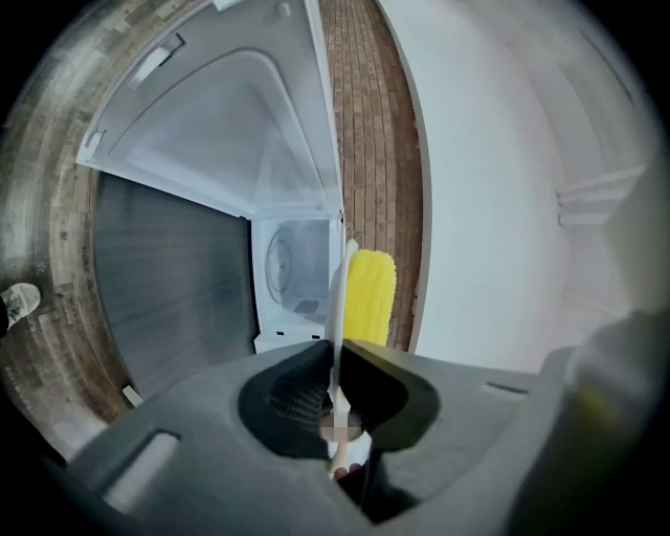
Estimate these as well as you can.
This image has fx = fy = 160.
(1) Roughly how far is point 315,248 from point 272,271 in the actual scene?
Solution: Approx. 236 mm.
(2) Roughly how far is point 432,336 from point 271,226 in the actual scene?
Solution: Approx. 952 mm.
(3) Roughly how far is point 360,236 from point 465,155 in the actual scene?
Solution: Approx. 759 mm.
